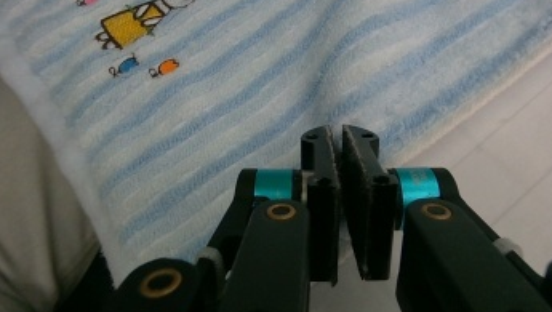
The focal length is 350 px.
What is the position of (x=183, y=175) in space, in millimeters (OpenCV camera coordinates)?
(-27, 5, 103)

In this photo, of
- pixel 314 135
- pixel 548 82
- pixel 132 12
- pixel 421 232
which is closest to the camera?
pixel 421 232

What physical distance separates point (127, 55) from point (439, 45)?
11.8cm

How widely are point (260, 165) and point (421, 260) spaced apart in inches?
2.19

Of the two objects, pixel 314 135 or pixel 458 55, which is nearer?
pixel 314 135

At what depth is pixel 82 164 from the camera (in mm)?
112

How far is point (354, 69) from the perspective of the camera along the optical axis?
0.12 meters

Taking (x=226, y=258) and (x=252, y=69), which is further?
(x=252, y=69)

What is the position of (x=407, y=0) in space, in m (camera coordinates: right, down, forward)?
(0.053, -0.063, 0.135)

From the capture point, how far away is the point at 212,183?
10.1 centimetres

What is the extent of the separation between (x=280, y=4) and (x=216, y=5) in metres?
0.03

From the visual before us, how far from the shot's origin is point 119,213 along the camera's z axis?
0.10 metres

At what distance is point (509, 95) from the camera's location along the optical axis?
114 mm

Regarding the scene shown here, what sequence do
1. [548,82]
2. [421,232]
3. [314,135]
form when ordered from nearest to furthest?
[421,232], [314,135], [548,82]

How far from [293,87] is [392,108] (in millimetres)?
34

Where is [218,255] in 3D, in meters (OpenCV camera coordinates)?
(-0.010, 0.017, 0.063)

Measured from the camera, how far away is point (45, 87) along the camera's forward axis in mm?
134

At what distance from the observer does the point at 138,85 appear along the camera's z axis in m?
0.12

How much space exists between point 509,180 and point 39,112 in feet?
0.52

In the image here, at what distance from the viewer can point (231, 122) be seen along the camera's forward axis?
0.11m

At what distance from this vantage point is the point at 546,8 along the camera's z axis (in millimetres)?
124

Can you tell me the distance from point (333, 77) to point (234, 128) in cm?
3.4
